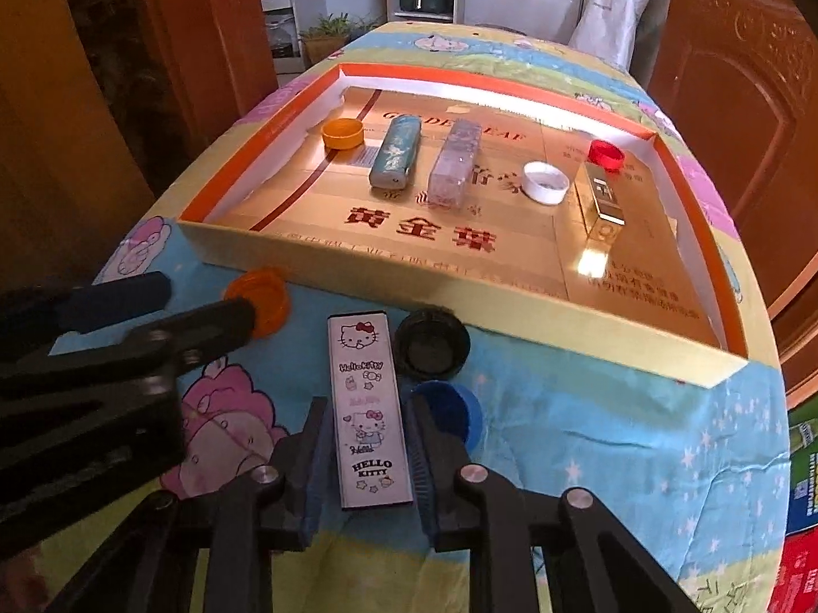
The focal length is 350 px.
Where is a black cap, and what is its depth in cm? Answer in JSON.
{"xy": [432, 350], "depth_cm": 13.7}
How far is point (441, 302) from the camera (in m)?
0.14
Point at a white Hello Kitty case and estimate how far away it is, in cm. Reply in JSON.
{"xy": [370, 409], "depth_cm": 12.2}
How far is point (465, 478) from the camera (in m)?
0.07
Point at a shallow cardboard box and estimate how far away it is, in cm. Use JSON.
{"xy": [432, 289], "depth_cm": 13.6}
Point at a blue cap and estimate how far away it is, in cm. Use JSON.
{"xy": [452, 412], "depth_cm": 11.6}
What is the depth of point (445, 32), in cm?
44.8
